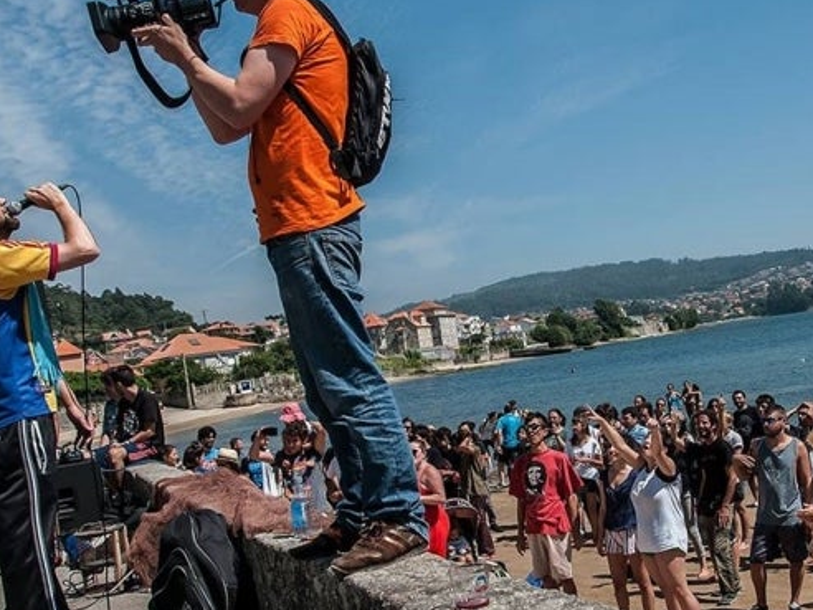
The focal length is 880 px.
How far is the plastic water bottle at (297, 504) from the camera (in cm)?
371.7
